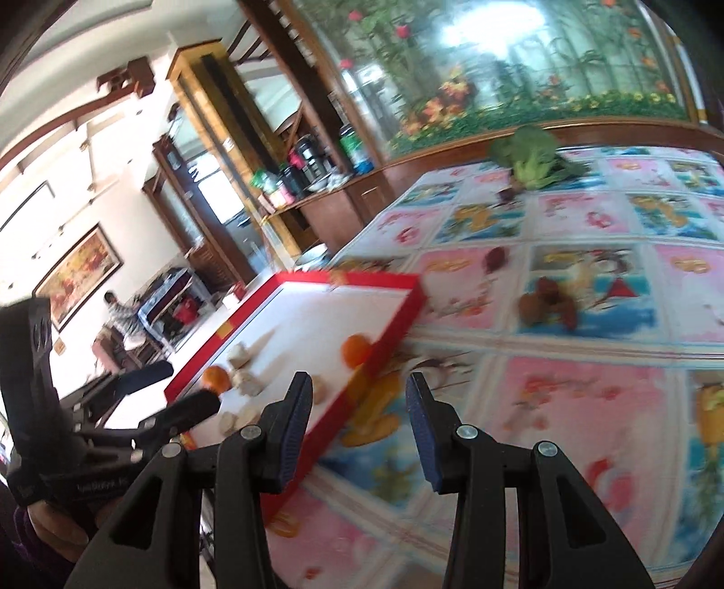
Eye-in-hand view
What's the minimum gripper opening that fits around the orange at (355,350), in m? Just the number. 0.027
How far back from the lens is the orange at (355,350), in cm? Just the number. 21.7
